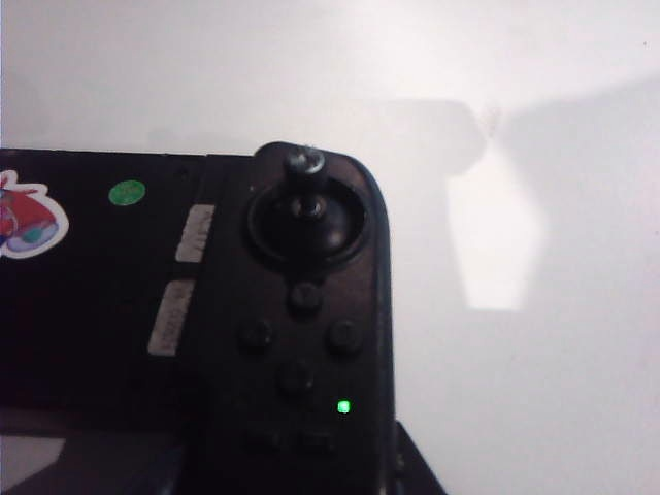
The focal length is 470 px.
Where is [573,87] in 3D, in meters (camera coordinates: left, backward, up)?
(-0.096, -0.189, 0.064)

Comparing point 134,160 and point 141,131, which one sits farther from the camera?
point 141,131

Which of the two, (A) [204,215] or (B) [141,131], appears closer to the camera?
(A) [204,215]

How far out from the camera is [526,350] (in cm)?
13.6

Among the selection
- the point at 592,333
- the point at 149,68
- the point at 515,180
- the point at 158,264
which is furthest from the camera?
the point at 149,68

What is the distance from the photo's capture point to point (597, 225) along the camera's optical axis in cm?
15.7

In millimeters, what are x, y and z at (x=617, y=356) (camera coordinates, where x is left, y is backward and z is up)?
(-81, -135, -32)

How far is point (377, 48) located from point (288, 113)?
0.053 meters

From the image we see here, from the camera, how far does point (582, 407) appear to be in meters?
0.129

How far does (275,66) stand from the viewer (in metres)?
0.197

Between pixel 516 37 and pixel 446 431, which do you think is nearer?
pixel 446 431

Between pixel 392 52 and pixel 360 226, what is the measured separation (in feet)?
0.399

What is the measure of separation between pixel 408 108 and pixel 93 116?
0.123 metres

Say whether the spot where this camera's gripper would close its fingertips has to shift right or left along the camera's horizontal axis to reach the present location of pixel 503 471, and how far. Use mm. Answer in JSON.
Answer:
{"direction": "right", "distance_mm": 52}

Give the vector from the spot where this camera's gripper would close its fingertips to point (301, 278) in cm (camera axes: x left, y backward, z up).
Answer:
(-0.1, -0.6, 3.0)

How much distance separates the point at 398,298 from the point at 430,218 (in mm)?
32

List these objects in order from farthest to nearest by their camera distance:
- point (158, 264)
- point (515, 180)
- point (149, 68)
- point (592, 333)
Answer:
point (149, 68)
point (515, 180)
point (592, 333)
point (158, 264)

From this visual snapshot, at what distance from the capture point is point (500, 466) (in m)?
0.122

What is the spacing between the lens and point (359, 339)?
0.091 meters

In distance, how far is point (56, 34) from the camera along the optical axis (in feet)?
0.688

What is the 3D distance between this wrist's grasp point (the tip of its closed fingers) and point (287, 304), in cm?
2.5

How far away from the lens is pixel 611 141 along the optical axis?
0.573 feet

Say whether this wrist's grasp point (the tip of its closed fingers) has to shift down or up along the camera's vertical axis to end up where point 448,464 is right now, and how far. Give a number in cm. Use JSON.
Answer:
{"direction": "down", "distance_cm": 1.9}

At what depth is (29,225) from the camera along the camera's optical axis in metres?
0.126

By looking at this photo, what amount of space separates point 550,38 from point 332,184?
0.149 metres

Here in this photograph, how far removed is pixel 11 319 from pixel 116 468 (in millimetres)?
44

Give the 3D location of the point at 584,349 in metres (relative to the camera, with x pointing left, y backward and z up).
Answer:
(-0.072, -0.136, -0.030)
